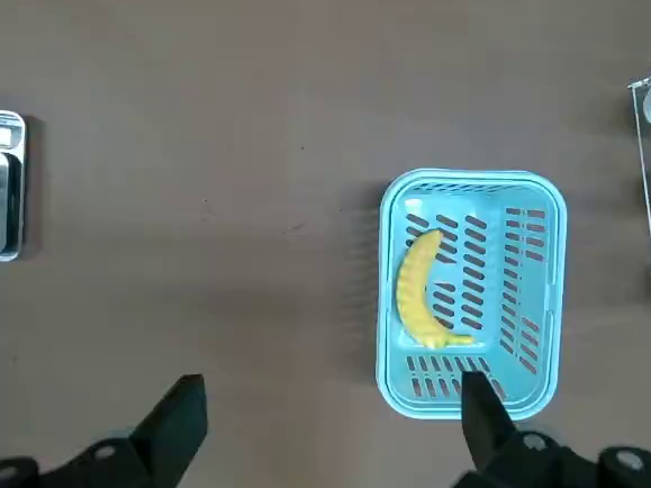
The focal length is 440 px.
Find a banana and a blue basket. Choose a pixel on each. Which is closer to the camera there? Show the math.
Banana: at (422, 289), depth ≈ 60.8 cm
Blue basket: at (471, 182), depth ≈ 46.7 cm
Compare the depths: 46.7 < 60.8
Closer: blue basket
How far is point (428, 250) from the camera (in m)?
0.61
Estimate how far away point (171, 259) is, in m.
0.62
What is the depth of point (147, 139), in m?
0.61
